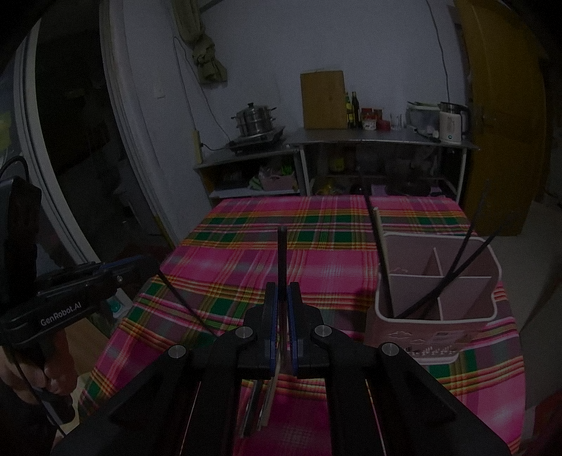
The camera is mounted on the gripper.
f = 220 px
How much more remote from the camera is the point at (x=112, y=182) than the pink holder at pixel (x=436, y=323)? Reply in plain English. 239.0 cm more distance.
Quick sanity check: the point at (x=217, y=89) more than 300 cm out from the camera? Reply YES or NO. NO
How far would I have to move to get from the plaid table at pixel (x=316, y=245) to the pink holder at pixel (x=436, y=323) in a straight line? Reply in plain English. Close to 30.3 cm.
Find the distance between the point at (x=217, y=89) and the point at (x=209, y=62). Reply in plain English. ~27.3 cm
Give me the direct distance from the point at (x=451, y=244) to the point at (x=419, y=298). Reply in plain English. I get 7.6 cm.
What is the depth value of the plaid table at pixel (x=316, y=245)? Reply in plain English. Close to 44.0 cm.
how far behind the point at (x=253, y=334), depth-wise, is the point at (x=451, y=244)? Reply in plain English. Around 12.0 cm deeper.
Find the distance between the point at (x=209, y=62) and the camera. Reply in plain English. Its depth is about 119.6 cm.
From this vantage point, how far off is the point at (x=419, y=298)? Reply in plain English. 20.0 cm, roughly.
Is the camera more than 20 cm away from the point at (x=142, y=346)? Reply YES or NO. YES
